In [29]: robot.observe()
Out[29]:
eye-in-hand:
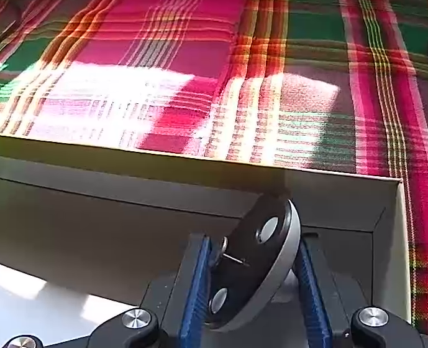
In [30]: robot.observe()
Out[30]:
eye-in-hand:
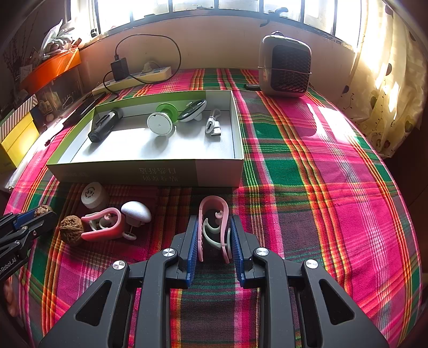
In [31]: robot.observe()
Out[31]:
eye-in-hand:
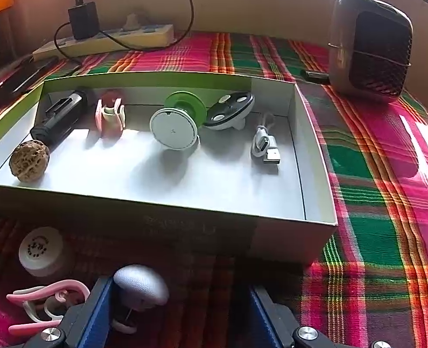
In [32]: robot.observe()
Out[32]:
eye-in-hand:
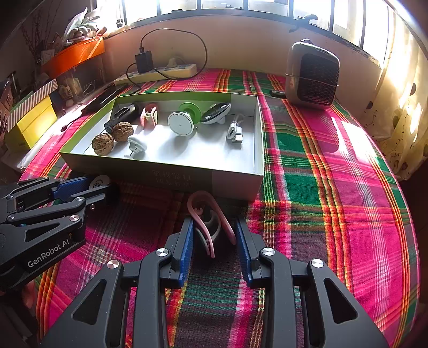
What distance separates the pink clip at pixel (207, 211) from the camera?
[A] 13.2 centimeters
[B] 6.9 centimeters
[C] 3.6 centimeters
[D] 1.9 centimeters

A

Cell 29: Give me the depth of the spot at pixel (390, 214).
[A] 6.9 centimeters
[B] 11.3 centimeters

B

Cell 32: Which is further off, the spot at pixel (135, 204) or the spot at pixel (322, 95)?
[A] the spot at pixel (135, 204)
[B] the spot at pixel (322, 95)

B

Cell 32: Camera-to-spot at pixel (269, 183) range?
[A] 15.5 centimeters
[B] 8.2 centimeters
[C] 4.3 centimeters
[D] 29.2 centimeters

A

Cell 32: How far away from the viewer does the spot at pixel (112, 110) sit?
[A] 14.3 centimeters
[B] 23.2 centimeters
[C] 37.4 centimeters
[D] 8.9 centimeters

B

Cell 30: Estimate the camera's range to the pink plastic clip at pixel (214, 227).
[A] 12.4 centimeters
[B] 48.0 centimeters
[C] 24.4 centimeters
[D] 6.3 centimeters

A

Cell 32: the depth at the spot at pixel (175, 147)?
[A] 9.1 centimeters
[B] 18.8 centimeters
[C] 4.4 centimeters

B

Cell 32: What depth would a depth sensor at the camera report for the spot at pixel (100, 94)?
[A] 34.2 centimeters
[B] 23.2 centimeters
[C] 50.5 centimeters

A

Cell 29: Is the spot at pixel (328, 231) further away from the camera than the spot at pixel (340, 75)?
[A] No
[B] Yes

A

